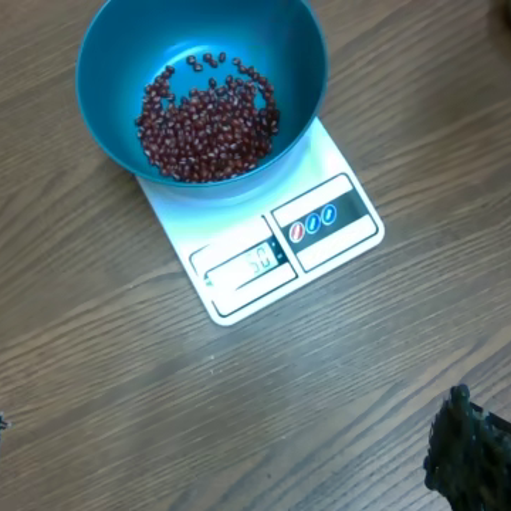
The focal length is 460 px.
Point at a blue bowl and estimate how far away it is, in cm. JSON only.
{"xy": [107, 71], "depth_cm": 33.8}
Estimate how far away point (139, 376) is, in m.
0.37
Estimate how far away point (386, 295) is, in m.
0.36
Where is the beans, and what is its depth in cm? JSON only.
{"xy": [207, 121], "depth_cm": 35.7}
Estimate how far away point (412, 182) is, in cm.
38.2
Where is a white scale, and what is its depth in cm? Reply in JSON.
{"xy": [325, 220], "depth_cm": 36.1}
